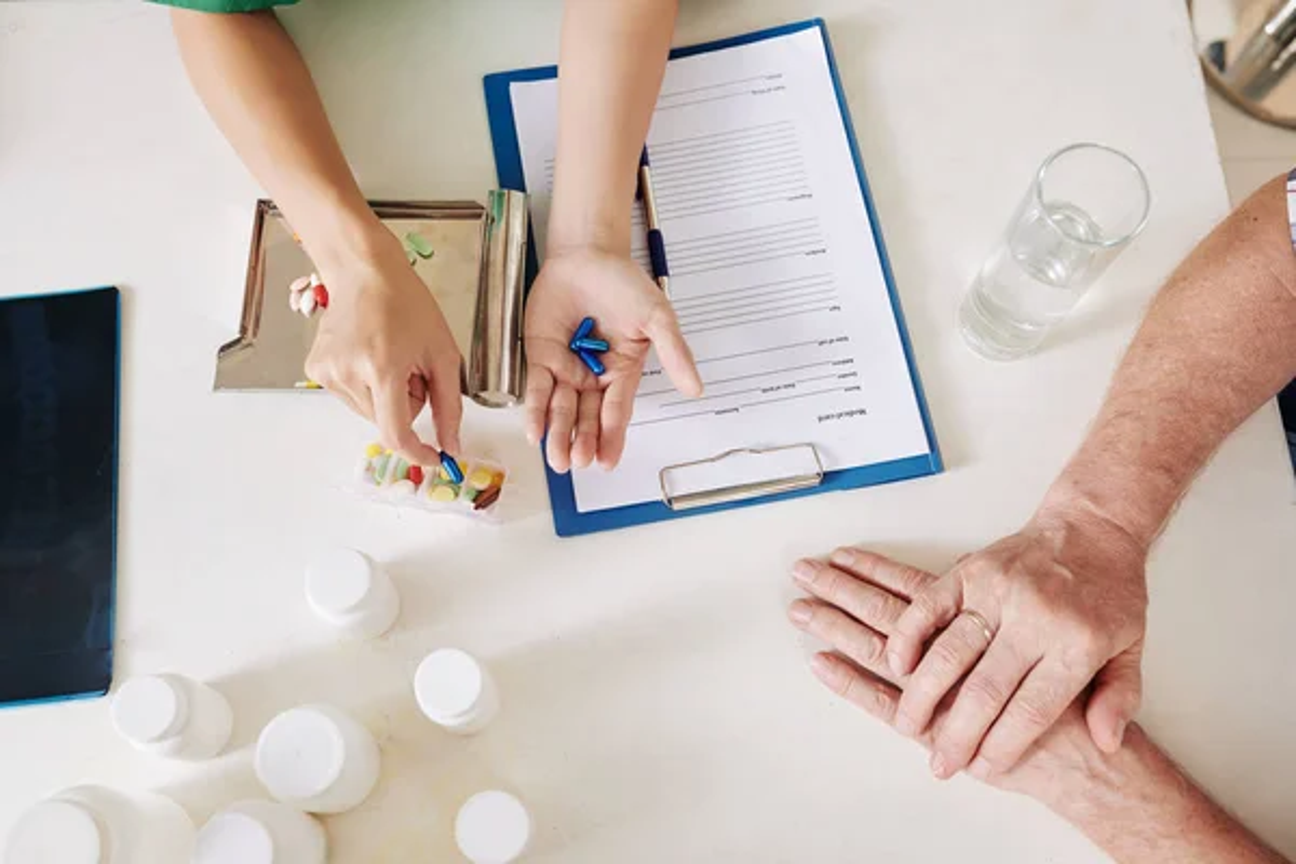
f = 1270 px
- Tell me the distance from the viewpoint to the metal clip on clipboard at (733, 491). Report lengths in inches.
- 29.3 in
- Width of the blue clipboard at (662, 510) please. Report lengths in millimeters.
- 240 mm
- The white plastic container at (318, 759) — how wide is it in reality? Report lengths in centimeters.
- 6.2 cm
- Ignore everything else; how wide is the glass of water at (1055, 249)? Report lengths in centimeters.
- 6.1 cm
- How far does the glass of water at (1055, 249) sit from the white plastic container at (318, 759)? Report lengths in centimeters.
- 51.6 cm
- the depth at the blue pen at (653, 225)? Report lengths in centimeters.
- 79.1 cm
